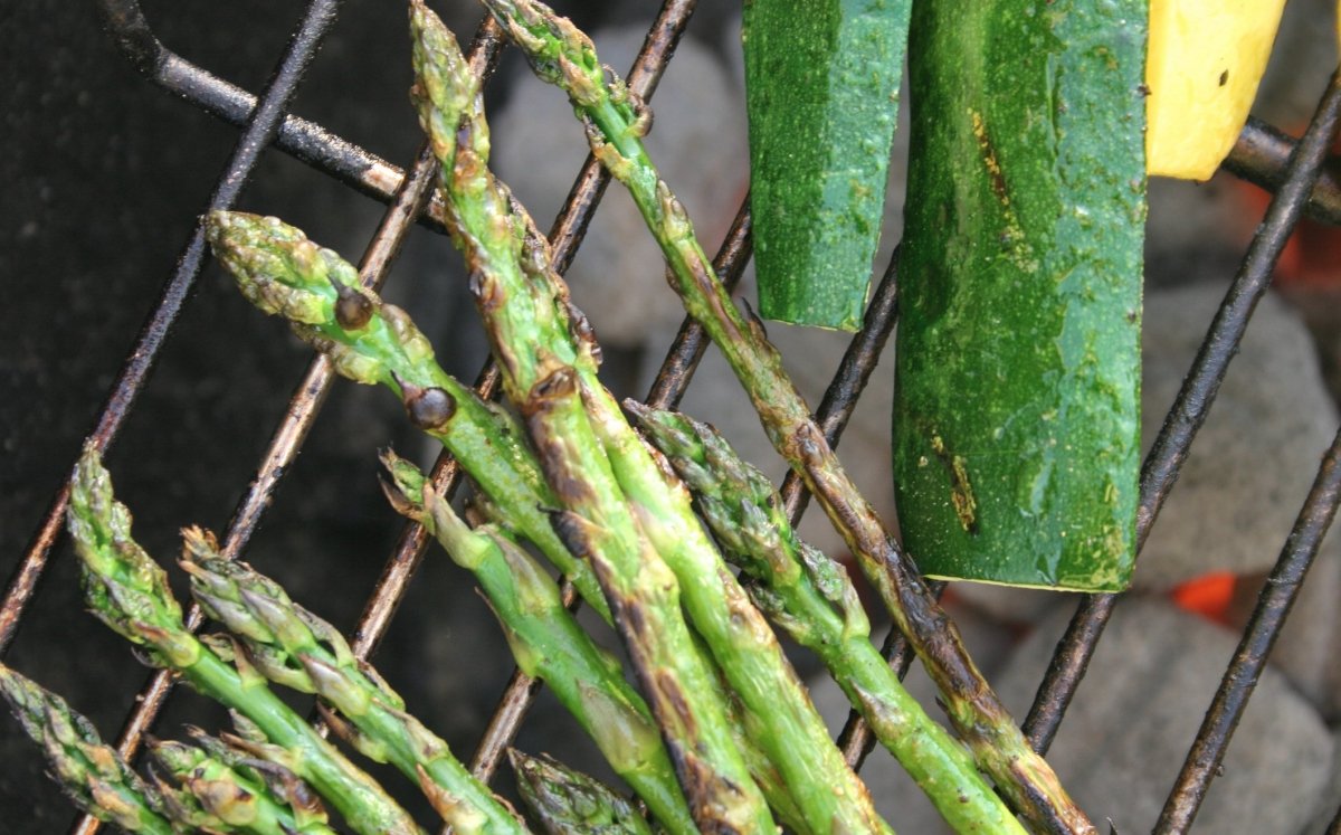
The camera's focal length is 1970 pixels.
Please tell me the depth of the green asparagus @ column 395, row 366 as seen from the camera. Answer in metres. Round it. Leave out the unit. 0.36
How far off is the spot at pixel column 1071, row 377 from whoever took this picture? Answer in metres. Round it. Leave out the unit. 0.38
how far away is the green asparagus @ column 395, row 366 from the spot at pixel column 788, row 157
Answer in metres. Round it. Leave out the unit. 0.09
